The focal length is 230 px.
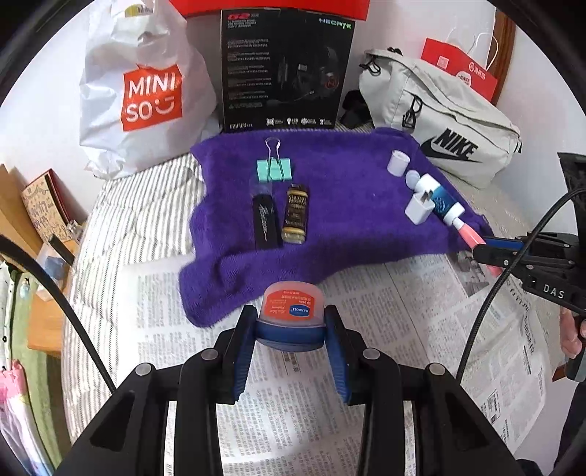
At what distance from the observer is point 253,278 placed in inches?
6.91

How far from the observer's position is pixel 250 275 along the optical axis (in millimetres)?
172

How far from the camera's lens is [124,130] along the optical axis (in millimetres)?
207

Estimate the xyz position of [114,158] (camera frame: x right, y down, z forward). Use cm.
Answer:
(-26.4, -14.5, 23.8)

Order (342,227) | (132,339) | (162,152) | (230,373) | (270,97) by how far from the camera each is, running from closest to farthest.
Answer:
(230,373) < (132,339) < (342,227) < (162,152) < (270,97)

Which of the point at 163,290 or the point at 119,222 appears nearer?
the point at 163,290

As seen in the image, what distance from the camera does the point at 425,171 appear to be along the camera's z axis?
0.974 ft

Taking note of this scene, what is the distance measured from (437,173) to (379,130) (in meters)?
0.128

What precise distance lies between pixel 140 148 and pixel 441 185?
44.8 cm

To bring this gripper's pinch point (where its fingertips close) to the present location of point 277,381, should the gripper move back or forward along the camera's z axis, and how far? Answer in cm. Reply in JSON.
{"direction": "forward", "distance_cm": 2.0}

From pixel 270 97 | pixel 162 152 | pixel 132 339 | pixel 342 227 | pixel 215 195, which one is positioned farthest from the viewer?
pixel 270 97

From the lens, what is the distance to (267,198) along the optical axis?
23.6 centimetres

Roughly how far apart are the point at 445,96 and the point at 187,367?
0.516 metres

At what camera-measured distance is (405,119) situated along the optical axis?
0.292 metres

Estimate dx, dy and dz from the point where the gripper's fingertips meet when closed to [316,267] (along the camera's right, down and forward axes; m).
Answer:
(0.023, -0.024, 0.056)

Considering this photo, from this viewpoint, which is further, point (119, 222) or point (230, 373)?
point (119, 222)

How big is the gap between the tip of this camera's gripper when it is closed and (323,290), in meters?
0.074

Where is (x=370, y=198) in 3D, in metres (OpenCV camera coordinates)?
(0.102, -0.071, 0.267)

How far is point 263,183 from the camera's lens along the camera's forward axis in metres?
0.260

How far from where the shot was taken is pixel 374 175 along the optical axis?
0.297 m

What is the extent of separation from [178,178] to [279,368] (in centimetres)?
27.2

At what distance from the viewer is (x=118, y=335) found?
15.2 cm

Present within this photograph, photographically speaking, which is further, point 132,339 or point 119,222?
point 119,222

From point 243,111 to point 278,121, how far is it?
2.63 inches

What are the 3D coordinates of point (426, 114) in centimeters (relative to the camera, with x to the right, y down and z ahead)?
(23.7, -24.2, 27.8)

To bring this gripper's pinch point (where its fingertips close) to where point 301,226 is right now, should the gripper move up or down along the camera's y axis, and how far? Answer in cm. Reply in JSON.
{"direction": "up", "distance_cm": 6.2}
